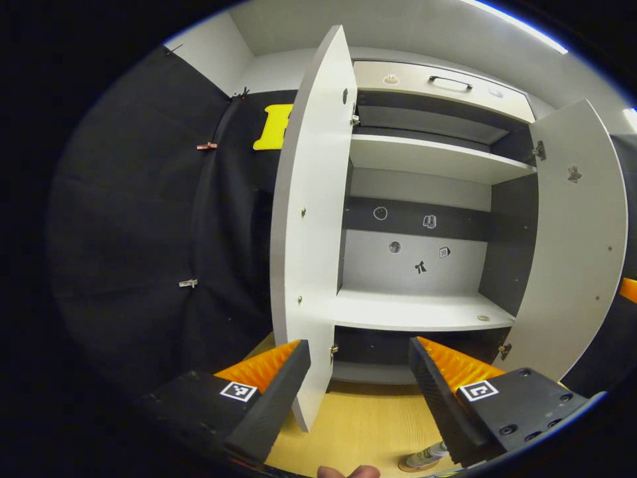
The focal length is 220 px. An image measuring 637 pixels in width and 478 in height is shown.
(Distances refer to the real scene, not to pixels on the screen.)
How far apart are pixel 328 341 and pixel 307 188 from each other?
13.44 inches

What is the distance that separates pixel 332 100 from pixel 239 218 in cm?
79.0

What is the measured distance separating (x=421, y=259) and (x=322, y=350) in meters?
0.486

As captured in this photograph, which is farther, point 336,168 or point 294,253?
point 336,168

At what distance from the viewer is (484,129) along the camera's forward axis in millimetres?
419

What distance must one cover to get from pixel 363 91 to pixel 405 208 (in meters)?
0.430

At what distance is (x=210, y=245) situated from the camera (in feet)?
2.981

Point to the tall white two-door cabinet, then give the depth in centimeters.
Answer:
(426, 198), 61.9 centimeters

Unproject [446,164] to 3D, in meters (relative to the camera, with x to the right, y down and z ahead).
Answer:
(0.334, -0.236, 0.465)

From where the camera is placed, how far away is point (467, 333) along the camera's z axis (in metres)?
0.554

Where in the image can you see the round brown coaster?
(407, 468)

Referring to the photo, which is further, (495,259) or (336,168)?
(495,259)

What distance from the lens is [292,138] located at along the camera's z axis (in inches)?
6.52

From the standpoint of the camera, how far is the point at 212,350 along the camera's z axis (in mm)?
898

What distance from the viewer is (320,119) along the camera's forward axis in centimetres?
20.6

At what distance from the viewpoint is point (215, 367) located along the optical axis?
886 mm

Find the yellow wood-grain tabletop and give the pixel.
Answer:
(360, 431)

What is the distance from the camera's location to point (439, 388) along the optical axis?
65 millimetres

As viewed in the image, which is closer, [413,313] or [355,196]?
[413,313]

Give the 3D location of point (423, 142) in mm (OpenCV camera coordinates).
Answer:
(217, -245, 379)
